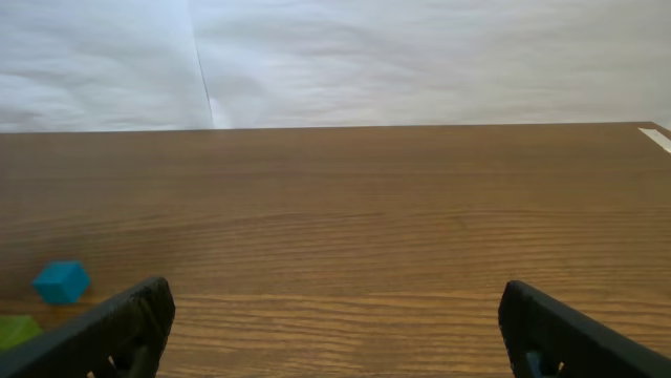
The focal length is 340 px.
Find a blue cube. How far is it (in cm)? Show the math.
Pixel: (61, 282)
Opposite edges: (47, 267), (78, 297)
Apparent size = √((78 - 47)² + (297 - 267)²) = 43 px
Physical size ≈ 4.0 cm
Depth = focal length × physical size / apparent size = 340 × 4.0 / 43 = 31.6 cm
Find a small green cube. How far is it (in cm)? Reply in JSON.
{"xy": [19, 329], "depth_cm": 25.8}
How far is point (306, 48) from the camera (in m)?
0.555
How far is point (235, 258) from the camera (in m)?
0.351
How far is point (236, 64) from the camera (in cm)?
57.1
